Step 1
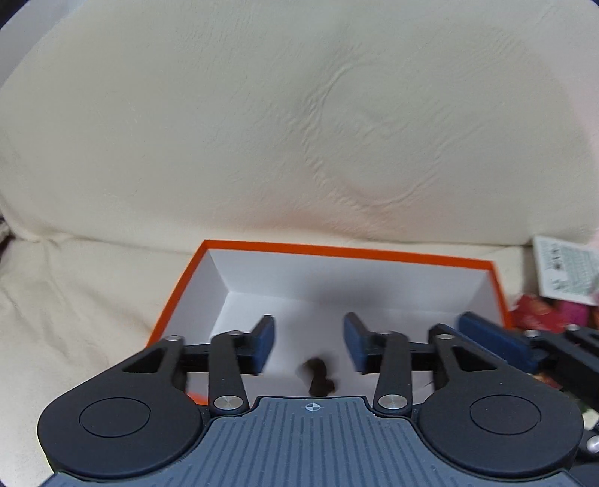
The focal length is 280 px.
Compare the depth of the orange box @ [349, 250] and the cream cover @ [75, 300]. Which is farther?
The cream cover

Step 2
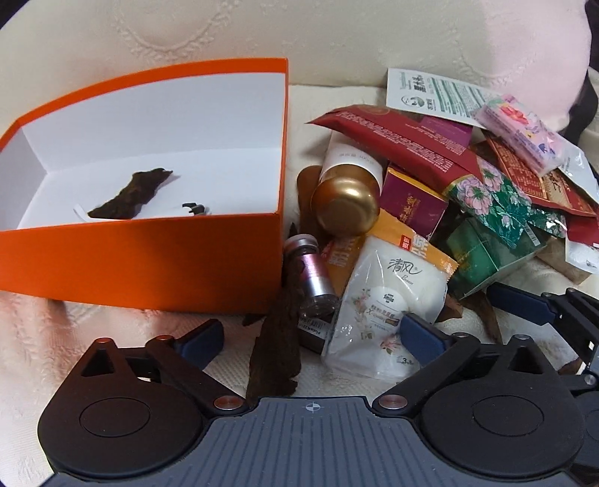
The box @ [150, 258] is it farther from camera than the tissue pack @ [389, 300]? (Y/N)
N

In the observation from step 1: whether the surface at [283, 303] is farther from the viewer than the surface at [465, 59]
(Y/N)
Y

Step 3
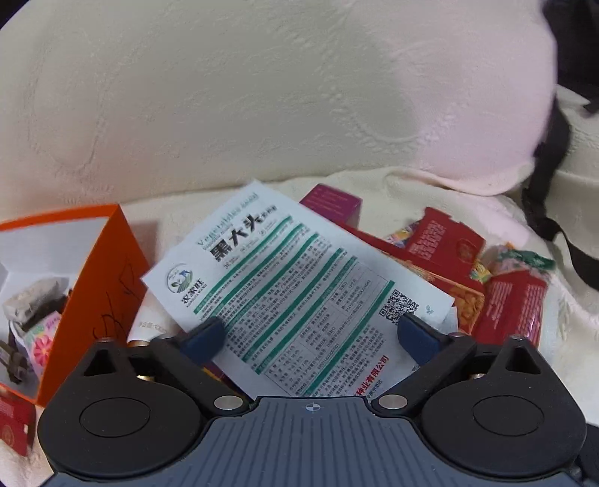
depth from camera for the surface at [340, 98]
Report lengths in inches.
Roughly 8.2 inches

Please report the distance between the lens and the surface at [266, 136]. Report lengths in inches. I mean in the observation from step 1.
Roughly 12.0 inches

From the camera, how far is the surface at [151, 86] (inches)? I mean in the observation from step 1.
Roughly 11.0 inches

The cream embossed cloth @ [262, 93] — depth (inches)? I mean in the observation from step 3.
Roughly 7.9 inches

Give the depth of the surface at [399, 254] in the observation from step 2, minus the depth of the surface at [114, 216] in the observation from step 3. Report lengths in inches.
-1.8 inches

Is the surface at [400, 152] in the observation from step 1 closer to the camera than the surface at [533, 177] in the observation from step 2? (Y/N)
N

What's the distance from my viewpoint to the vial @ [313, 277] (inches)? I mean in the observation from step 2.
Roughly 5.2 inches

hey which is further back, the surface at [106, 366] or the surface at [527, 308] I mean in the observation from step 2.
The surface at [527, 308]

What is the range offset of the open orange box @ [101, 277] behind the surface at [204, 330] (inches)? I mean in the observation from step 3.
Roughly 2.3 inches

